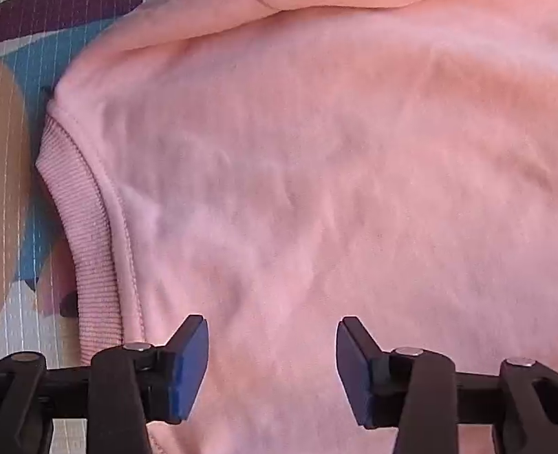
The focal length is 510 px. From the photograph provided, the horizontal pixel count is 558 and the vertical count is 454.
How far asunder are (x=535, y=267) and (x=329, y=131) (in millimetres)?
115

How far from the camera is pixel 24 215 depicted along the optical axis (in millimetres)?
229

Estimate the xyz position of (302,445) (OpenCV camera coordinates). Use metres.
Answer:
(0.010, 0.089, 0.196)

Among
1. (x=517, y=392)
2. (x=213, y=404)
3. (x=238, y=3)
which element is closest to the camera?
(x=517, y=392)

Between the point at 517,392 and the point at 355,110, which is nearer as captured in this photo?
the point at 517,392

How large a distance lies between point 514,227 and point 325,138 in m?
0.10

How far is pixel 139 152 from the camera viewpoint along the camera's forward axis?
0.23 m

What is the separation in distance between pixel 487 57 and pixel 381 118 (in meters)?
0.07

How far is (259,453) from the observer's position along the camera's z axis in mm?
196

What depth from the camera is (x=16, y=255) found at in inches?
8.80

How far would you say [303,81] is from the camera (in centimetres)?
24.1

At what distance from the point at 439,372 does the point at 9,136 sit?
0.24 meters

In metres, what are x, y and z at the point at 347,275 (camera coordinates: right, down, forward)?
(0.029, 0.020, 0.215)

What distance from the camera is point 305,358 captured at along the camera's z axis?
0.675 feet

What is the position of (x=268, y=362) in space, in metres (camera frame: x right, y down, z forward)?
(-0.004, 0.055, 0.205)

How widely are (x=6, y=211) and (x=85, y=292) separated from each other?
0.07 m

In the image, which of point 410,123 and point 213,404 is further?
point 410,123

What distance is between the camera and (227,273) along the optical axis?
0.21 m

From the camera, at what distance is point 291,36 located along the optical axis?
0.25 m

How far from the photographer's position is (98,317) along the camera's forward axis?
0.20 metres

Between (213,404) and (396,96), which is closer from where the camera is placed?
(213,404)

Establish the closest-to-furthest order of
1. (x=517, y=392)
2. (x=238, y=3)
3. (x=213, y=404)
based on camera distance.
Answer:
1. (x=517, y=392)
2. (x=213, y=404)
3. (x=238, y=3)

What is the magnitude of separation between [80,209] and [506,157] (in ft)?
0.65
